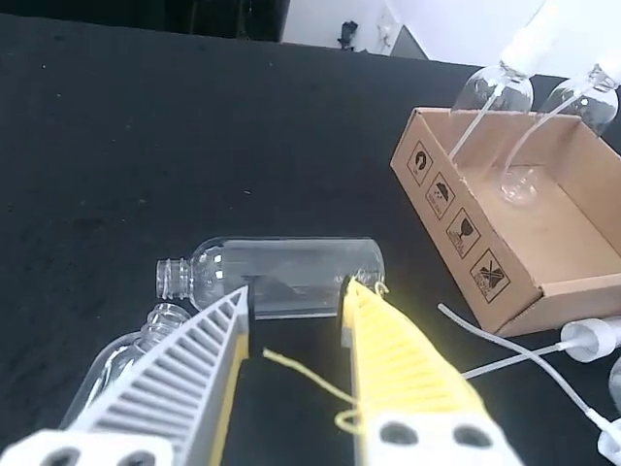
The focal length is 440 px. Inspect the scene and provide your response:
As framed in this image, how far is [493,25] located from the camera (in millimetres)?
1067

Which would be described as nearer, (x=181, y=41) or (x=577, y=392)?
(x=577, y=392)

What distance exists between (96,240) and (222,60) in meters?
0.224

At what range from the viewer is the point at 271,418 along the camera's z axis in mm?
209

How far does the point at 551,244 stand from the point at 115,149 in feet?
1.051

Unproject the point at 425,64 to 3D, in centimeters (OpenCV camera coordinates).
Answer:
(13.7, -17.7, 48.3)

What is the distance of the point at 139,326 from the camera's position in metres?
0.220

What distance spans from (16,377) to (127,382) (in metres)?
0.142

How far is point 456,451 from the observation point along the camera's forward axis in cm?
7.2

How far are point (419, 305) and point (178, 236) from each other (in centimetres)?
15.2

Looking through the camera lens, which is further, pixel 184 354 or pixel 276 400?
pixel 276 400

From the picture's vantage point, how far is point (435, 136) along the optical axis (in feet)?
1.070

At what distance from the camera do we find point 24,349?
202mm

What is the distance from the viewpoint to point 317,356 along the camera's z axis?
0.233m

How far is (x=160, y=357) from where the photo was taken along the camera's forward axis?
0.317 feet

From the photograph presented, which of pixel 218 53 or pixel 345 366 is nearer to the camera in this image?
pixel 345 366

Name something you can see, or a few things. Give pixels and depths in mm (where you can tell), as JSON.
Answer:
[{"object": "box", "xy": [456, 223], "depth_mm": 285}, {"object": "open bottle", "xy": [282, 273]}]

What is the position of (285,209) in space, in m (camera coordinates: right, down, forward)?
(-0.009, -0.012, 0.298)
